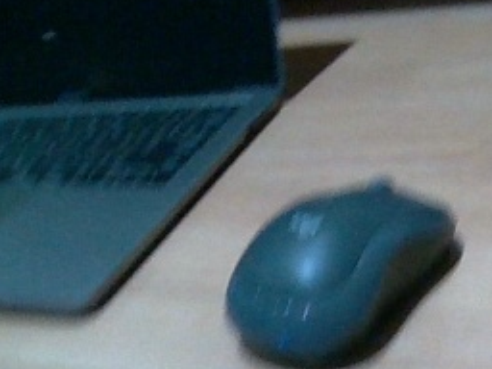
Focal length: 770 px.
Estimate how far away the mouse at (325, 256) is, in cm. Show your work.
Real span: about 5.2 cm
Endpoints: (281, 213), (386, 317)
Apparent span = sqrt((386 - 281)^2 + (317 - 213)^2) = 148 px
Depth = focal length * real span / apparent span = 770 * 5.2 / 148 = 27.1 cm
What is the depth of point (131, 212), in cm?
35.8
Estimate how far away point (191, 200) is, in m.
0.38
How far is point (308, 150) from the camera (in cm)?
40.6
